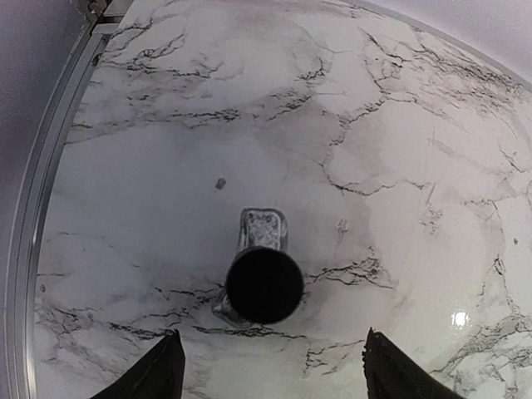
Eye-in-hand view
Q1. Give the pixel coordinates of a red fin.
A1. red fin not found

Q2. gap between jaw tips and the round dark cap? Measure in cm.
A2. 5.7

